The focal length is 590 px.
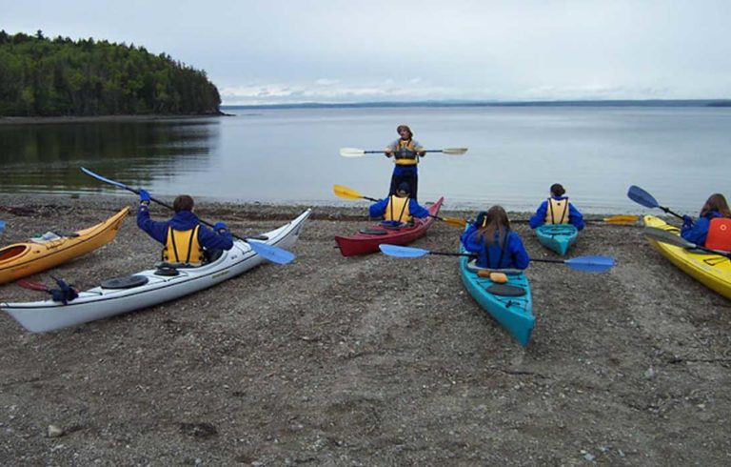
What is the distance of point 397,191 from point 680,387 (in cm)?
630

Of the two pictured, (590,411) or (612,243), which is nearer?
(590,411)

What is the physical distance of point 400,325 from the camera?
641 cm

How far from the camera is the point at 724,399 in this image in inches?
197

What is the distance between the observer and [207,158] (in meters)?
32.1

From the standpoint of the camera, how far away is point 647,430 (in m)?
4.58

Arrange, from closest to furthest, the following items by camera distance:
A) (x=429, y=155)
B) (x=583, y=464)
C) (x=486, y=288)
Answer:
(x=583, y=464), (x=486, y=288), (x=429, y=155)

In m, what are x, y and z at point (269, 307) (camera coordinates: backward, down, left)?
(-6.92, 0.87, 1.13)

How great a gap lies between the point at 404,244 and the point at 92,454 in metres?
6.07

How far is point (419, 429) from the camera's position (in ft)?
15.1

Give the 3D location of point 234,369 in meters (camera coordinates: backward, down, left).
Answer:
(-5.58, 1.29, 1.25)

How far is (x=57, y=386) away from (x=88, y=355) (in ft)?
2.01

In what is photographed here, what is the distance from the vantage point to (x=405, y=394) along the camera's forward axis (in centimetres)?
511

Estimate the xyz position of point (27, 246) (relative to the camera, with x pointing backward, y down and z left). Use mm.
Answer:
(-8188, 179, 4726)

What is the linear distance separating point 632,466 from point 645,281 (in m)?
4.30

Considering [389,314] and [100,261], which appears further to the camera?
[100,261]

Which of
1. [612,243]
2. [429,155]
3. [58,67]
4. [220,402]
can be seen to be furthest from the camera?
[58,67]

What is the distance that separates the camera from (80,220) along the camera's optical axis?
42.2 feet

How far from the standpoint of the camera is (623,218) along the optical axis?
1055cm

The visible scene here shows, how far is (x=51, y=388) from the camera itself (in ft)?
17.3

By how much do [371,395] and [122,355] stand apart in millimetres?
2619

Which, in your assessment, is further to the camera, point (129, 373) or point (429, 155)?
point (429, 155)

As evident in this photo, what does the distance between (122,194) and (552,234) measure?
605 inches
